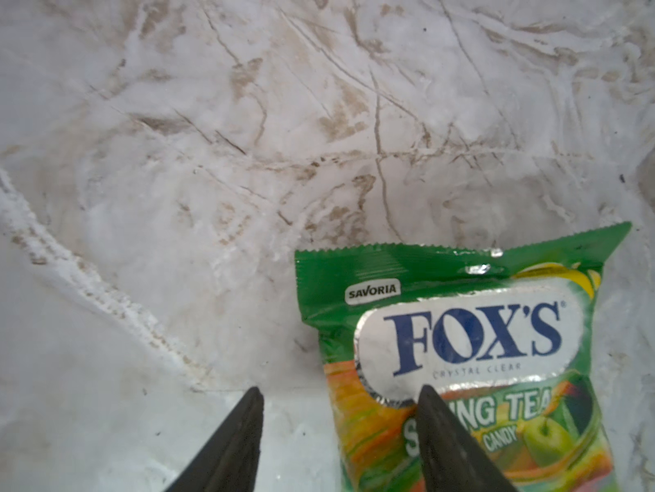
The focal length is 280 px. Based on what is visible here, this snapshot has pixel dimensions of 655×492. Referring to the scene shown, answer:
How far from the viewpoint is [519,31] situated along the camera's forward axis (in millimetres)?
151

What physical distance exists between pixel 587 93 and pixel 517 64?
0.150 ft

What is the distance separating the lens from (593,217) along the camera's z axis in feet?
0.472

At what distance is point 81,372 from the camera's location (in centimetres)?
11.6

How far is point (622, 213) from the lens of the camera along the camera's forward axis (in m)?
0.146

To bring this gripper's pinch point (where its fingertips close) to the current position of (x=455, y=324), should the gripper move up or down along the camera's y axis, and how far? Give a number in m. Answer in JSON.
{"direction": "up", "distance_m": 0.022}

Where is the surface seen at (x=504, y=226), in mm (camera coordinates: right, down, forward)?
(93, -10, 139)

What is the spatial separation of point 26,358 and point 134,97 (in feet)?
0.361

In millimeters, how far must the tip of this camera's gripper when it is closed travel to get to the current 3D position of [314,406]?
34

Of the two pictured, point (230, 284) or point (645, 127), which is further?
point (645, 127)

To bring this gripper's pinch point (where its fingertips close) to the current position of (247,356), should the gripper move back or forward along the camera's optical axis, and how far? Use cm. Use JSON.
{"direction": "forward", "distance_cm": 2.8}

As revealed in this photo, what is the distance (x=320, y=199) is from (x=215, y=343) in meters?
0.076

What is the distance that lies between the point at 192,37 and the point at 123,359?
0.456 ft

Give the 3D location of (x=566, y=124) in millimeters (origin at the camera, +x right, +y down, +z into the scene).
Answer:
(135, -64, 148)

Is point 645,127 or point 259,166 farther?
point 645,127

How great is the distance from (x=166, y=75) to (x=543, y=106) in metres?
0.197

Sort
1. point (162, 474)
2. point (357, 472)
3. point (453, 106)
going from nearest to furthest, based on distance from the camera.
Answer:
point (357, 472)
point (162, 474)
point (453, 106)

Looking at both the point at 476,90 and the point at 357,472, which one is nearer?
the point at 357,472

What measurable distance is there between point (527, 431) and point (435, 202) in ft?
0.317

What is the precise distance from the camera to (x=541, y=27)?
0.501 ft

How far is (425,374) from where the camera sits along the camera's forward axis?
0.098 m

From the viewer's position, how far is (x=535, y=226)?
0.140 meters

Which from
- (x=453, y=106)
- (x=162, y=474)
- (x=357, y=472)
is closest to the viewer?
(x=357, y=472)

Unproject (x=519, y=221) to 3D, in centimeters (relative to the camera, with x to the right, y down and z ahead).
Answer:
(10.1, -1.2, 14.0)

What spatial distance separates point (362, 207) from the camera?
13.3cm

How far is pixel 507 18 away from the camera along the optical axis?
151 mm

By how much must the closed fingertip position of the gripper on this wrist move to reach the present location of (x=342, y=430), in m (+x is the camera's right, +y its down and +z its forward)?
(0.002, 0.010, 0.001)
